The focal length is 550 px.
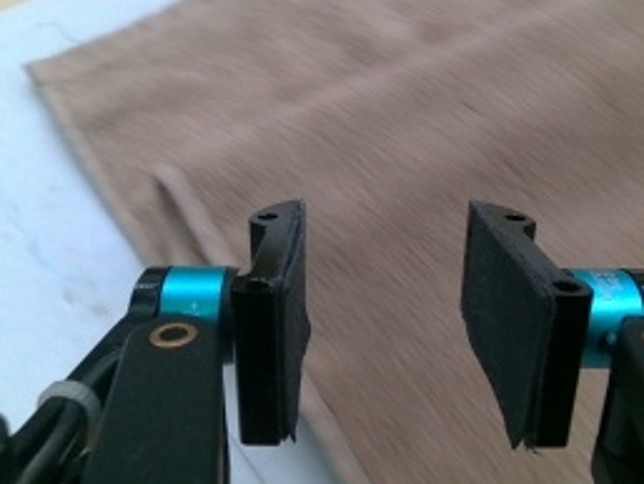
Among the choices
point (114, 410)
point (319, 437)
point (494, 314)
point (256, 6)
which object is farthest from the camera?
point (256, 6)

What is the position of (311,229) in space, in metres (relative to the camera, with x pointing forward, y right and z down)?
(0.205, -0.004, -0.005)

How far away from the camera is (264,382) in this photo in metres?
0.078

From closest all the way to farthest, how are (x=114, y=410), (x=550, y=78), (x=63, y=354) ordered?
(x=114, y=410), (x=63, y=354), (x=550, y=78)

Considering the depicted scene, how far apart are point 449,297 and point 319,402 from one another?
0.056m

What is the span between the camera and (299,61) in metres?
0.259

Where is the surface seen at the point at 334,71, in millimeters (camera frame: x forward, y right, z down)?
(253, 6, -80)

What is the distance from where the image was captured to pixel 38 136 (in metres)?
0.244

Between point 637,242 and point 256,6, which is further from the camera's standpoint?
point 256,6

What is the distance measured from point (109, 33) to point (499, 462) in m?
0.269

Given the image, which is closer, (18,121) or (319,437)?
(319,437)

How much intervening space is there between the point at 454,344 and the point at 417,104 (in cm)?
11.2

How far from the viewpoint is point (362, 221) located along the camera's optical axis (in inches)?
8.08

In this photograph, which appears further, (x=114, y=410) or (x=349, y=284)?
(x=349, y=284)

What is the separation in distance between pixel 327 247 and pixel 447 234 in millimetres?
44

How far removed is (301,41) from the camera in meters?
0.268

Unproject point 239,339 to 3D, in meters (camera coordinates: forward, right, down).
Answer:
(0.077, -0.012, 0.014)

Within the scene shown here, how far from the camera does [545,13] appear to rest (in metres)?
0.265

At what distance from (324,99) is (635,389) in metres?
0.200

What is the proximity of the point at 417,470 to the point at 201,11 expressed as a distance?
0.248m

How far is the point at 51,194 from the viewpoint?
225 millimetres

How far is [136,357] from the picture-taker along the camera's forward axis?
0.068 m

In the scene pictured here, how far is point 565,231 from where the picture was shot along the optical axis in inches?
7.67
